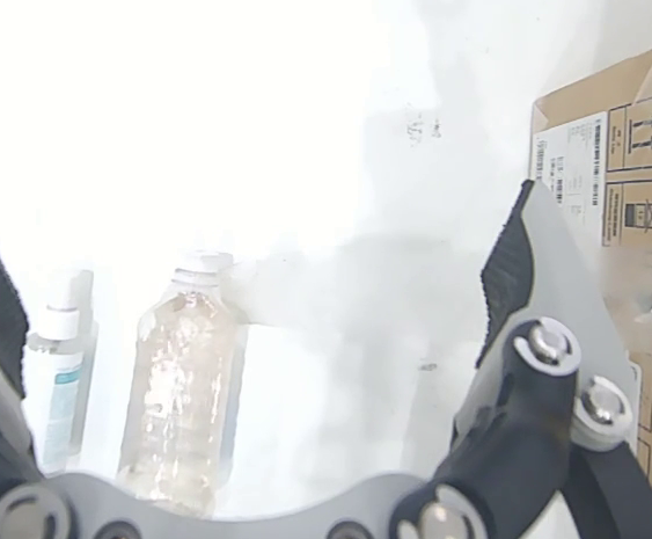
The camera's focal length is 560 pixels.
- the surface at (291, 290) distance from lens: 40.8 cm.
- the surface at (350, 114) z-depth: 39.7 cm.
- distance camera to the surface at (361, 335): 41.4 cm.
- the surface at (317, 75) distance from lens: 39.2 cm.
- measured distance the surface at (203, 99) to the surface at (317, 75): 8.6 cm.
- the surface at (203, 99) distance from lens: 38.9 cm.
